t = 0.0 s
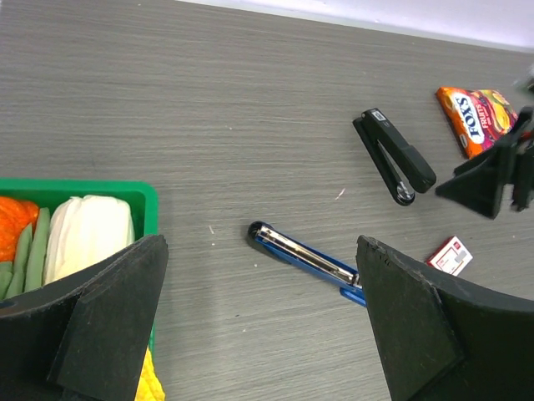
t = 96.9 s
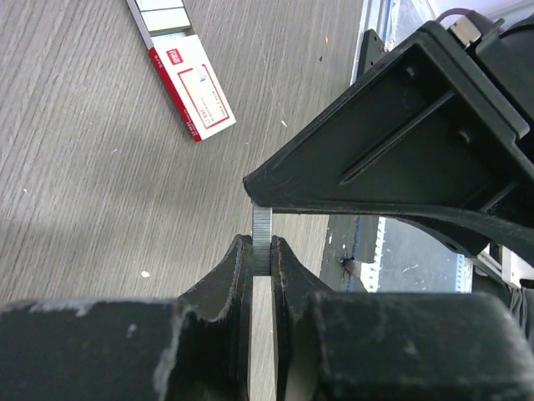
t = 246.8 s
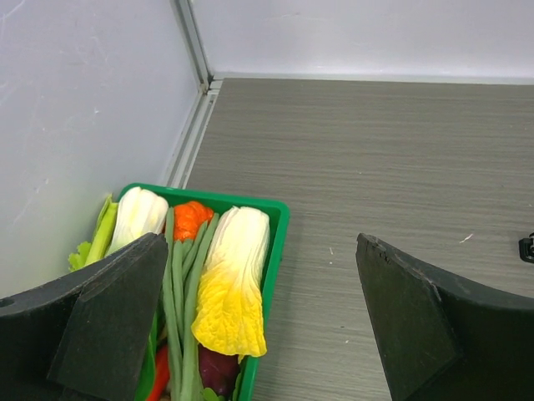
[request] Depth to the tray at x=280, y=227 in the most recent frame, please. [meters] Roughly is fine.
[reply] 0.41
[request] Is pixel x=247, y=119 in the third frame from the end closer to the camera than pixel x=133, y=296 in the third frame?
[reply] No.
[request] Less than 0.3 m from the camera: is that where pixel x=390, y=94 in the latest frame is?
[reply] No.
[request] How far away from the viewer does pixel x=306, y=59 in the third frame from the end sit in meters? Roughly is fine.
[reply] 0.53
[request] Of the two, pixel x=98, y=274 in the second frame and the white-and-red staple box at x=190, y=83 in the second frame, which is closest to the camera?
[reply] pixel x=98, y=274 in the second frame
